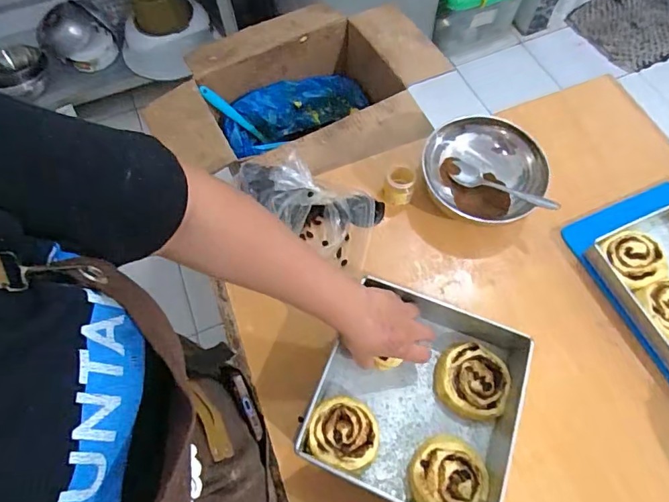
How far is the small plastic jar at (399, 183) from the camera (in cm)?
67.1
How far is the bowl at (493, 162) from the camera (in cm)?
65.9
